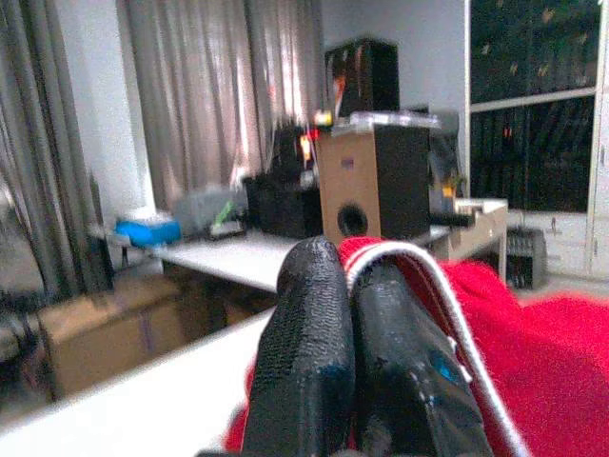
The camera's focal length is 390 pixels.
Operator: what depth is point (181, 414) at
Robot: Estimated at 47.4 cm.
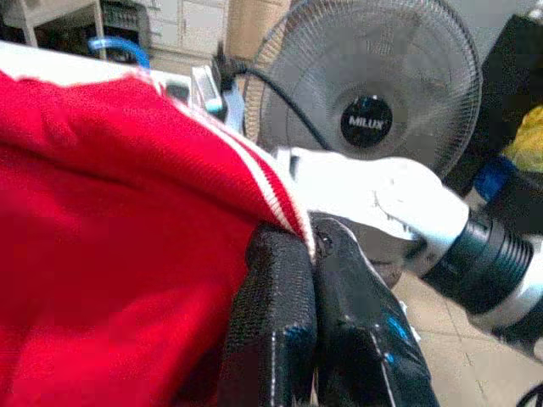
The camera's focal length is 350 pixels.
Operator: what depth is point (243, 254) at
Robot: Estimated at 9.7 cm.
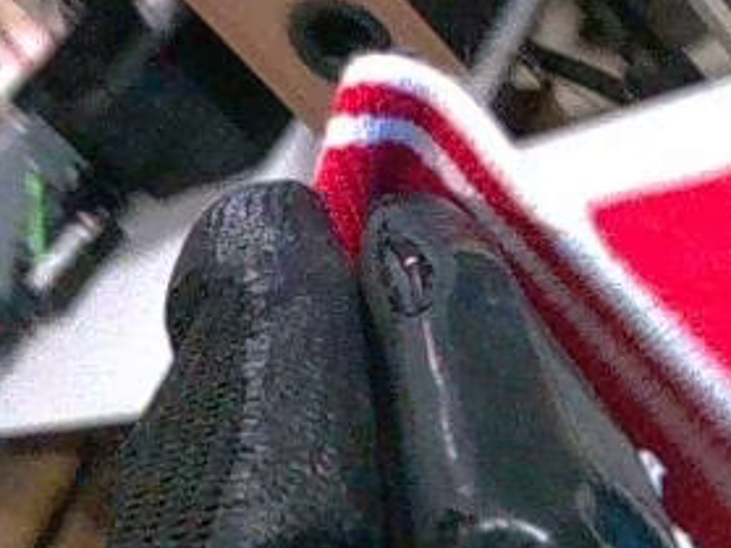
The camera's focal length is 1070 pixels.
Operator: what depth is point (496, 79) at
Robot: Estimated at 91.2 cm.
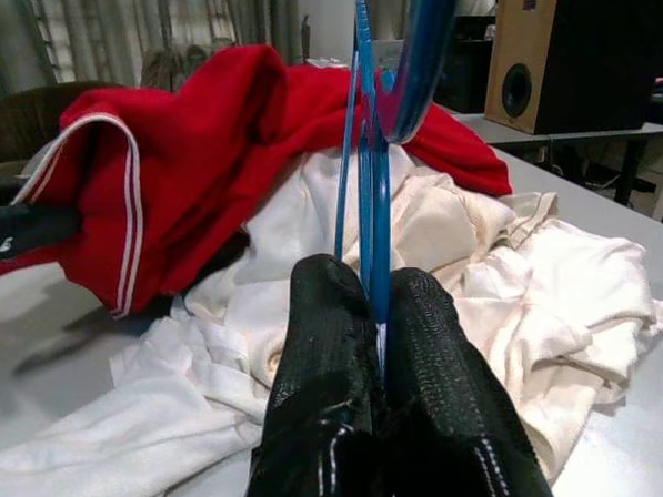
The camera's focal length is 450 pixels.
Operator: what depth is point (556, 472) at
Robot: Estimated at 21.5 cm.
